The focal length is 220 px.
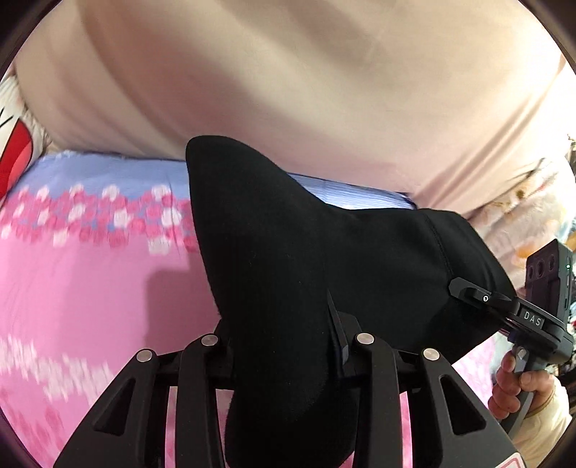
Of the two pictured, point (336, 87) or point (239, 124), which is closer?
point (336, 87)

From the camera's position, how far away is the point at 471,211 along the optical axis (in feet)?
1.81

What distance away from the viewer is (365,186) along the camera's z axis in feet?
1.66

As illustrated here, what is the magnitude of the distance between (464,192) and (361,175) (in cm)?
35.4

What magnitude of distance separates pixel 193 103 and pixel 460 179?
2.056ft

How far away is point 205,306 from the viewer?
0.902ft

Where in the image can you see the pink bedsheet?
(89, 288)

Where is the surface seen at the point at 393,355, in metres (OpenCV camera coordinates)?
(0.037, 0.041, 0.065)

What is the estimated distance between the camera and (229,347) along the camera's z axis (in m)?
0.08

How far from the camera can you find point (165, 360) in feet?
0.22

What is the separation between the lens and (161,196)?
0.34 metres

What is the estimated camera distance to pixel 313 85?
233 mm

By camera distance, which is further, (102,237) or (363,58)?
(102,237)

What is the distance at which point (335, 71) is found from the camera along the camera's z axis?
0.21 metres

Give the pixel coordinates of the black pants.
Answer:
[288,273]

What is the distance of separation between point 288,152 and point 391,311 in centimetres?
30.6

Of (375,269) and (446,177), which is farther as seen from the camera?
(446,177)

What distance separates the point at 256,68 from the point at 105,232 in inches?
12.76

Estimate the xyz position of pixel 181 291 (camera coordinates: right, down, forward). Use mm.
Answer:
(-147, 69, 273)
